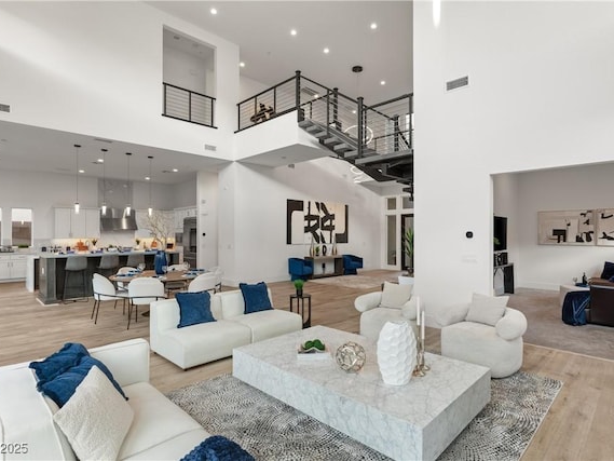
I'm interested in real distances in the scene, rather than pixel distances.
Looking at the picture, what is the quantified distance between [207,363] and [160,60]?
6.79 meters

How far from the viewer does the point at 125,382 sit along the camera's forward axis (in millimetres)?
2446

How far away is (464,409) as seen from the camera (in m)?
2.39

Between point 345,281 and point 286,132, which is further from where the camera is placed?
point 345,281

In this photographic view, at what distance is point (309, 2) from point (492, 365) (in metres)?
7.35

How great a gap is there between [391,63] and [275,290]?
692cm

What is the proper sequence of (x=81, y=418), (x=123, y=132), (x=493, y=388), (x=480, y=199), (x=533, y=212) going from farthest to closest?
(x=533, y=212)
(x=123, y=132)
(x=480, y=199)
(x=493, y=388)
(x=81, y=418)

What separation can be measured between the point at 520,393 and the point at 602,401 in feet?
2.13

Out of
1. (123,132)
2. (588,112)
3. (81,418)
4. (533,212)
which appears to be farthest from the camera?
(533,212)

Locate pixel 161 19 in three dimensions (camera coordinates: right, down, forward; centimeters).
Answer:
(-319, -462, 769)

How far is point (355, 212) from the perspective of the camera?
1308 cm

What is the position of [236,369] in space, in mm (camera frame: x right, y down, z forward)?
(-651, 1295, 3252)

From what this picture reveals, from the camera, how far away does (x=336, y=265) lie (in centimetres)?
1159

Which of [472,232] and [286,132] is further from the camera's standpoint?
[286,132]

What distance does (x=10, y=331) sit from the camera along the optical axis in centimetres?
507

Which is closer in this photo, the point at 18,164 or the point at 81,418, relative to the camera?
the point at 81,418

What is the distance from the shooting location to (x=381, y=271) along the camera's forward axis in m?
12.9

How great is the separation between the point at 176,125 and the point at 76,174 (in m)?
5.61

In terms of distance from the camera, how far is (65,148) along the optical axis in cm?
775

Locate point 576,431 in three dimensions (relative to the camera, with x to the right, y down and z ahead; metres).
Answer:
(1.97, 1.47, 2.52)

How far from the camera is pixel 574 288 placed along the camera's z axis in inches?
222

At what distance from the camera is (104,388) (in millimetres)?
1747

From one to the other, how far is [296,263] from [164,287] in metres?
5.10
